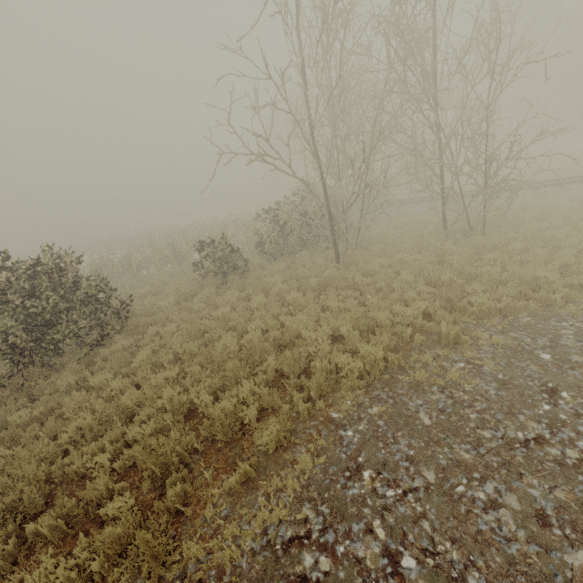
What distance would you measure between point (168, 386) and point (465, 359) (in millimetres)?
6140

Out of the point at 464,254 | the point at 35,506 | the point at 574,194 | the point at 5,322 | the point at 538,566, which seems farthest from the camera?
the point at 574,194

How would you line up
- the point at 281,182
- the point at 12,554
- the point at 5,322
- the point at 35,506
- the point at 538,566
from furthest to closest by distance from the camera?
1. the point at 281,182
2. the point at 5,322
3. the point at 35,506
4. the point at 12,554
5. the point at 538,566

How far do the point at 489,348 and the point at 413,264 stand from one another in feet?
15.9

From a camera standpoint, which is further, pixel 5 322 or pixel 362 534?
pixel 5 322

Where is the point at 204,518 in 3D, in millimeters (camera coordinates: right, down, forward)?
(-1210, 3161, 4055)

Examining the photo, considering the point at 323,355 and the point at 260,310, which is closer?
the point at 323,355

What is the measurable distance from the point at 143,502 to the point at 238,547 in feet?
5.89

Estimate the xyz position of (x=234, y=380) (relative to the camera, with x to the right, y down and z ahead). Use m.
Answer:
(-1.22, 1.91, 6.27)

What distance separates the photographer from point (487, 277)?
7906 millimetres

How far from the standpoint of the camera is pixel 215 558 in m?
3.58

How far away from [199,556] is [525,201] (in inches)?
721

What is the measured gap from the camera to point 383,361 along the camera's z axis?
606 cm

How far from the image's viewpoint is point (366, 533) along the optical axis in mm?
3520

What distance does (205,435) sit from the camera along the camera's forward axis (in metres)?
5.40

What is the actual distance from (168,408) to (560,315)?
28.7ft

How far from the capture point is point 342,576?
320cm

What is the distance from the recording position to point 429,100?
10703mm

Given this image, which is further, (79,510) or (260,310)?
(260,310)

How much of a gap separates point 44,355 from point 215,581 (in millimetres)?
8558

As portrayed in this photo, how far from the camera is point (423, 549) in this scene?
3.27 metres

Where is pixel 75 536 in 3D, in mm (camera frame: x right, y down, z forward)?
(-3102, 3520, 4180)

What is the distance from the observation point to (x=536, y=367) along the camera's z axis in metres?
5.38
